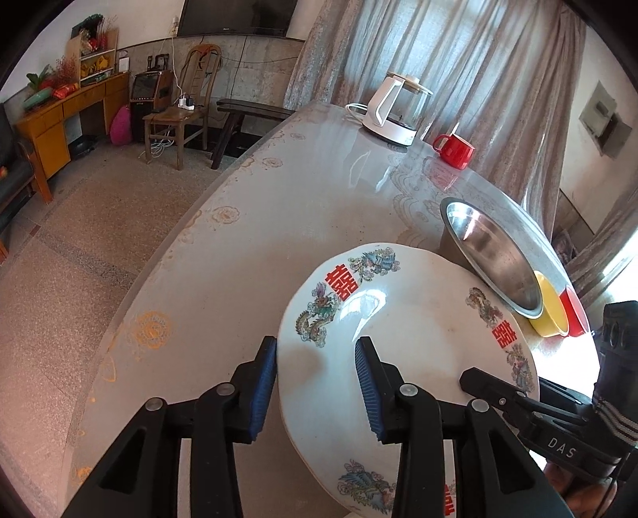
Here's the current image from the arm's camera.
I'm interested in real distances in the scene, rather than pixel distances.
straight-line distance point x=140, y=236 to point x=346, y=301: 54.2 inches.
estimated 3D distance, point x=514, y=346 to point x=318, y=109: 25.1 inches.
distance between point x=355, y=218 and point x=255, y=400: 8.6 inches.
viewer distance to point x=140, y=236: 42.7 inches.
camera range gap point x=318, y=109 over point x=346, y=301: 14.3 inches.
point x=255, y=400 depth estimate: 3.0 inches.
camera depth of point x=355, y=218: 10.1 inches.
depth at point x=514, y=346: 5.9 inches.
